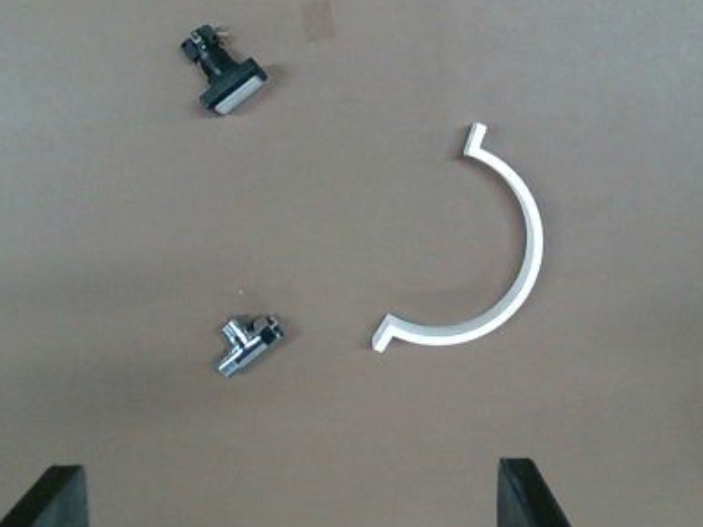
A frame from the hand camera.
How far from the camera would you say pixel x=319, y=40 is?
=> That's 532 millimeters.
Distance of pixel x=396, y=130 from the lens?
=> Maybe 545 millimeters.
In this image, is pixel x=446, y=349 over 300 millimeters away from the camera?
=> yes
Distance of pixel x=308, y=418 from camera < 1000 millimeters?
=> yes
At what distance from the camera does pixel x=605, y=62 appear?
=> Approximately 535 millimeters.
